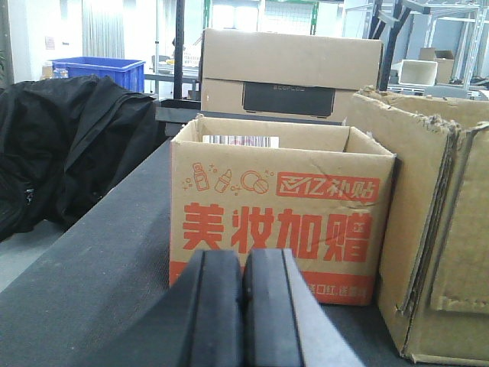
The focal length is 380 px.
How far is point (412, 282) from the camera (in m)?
0.290
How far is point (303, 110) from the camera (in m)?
1.128
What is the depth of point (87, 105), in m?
1.157
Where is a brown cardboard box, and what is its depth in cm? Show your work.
Location: (260, 74)
Edge pixels: (203, 70), (376, 82)
Apparent span = √((376 − 203)² + (82 − 70)²) = 173 px
True span ≈ 50.1 cm
Depth = focal length × true span / apparent span = 380 × 50.1 / 173 = 110.0 cm
